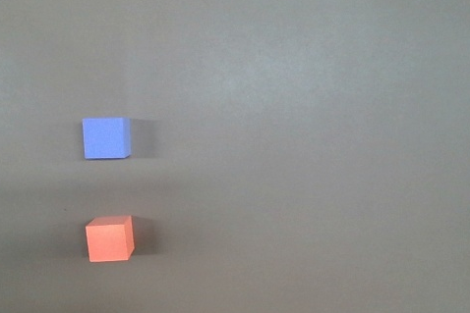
Q1. how far between the blue block at (106, 133) and the orange block at (108, 234)
[mm] Leave out the unit.
A1. 157

Q2. Measure the width of the blue block at (106, 133) from the image. [mm] Leave out the unit.
A2. 69

